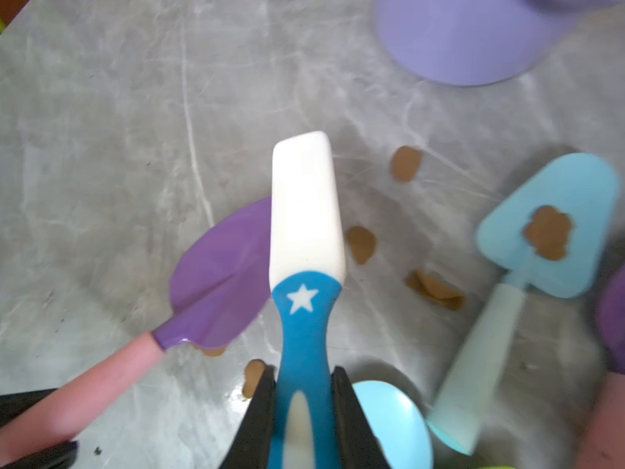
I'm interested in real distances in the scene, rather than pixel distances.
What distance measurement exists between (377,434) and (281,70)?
0.296 metres

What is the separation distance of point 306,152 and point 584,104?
0.781ft

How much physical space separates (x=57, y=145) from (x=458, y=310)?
406 mm

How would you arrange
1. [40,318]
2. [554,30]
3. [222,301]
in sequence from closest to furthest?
1. [222,301]
2. [554,30]
3. [40,318]

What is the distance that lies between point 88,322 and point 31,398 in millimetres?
125

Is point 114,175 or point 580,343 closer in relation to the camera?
point 580,343

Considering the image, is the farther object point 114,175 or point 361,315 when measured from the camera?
point 114,175

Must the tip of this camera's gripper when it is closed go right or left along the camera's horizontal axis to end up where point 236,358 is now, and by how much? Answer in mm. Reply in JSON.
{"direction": "left", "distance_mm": 56}

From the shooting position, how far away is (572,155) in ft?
0.626

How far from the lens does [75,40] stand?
291mm

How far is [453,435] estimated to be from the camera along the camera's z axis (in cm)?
15.9

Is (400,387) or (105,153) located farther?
(105,153)

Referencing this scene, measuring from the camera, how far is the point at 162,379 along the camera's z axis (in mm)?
208

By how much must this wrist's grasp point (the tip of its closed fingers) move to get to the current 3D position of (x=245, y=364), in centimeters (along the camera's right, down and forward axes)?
(-4.9, 4.5, 10.9)

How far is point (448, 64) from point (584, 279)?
0.172 metres

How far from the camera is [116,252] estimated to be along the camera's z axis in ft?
0.766

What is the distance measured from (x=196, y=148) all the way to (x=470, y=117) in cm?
24.3

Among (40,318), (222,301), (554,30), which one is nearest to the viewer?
(222,301)

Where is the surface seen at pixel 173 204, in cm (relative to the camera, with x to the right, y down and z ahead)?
(-12.9, -2.6, 23.7)

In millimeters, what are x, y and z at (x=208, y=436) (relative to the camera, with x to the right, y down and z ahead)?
(-79, 143, 197)

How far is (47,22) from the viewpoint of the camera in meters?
0.301

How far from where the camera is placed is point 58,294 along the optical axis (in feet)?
0.758

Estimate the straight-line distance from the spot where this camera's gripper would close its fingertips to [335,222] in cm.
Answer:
6.3

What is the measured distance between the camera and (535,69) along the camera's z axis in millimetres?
230

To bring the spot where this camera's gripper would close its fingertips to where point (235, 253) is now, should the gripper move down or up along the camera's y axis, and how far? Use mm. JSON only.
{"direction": "up", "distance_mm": 39}

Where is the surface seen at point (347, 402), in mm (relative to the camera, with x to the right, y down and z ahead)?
(10, 45, 77)

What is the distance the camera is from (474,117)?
22.7 centimetres
